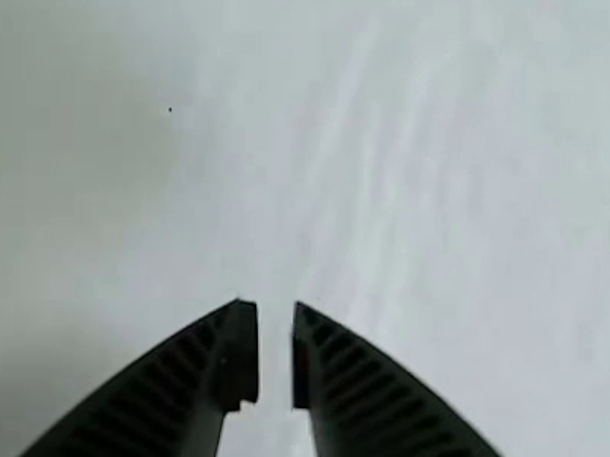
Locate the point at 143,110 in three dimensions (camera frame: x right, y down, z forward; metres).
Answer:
(-0.046, -0.033, 0.193)

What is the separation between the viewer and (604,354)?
18.5cm

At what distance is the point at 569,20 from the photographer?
0.596ft

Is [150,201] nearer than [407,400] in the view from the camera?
No

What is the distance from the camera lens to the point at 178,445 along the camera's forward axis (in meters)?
0.094

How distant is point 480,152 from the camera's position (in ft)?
0.608

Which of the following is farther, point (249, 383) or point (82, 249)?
point (82, 249)

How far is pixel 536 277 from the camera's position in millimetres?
186

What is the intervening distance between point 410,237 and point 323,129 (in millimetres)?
38

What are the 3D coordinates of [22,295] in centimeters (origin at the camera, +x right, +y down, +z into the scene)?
(-8.3, 2.0, 20.0)

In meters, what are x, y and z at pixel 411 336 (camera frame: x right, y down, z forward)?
(0.029, 0.030, 0.189)

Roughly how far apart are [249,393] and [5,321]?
0.108m

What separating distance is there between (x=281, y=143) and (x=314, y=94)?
1.6 cm

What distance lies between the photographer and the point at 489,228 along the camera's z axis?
0.610 ft

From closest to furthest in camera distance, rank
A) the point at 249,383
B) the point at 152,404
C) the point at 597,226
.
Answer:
1. the point at 152,404
2. the point at 249,383
3. the point at 597,226

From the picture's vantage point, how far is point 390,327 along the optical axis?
0.190m

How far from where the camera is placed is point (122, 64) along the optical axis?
0.193 metres

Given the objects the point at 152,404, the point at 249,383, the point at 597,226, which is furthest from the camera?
the point at 597,226

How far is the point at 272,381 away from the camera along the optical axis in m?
0.194

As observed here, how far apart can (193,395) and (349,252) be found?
0.091 metres

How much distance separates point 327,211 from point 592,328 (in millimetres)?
77

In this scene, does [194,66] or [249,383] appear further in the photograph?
[194,66]

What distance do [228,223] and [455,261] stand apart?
2.51 inches
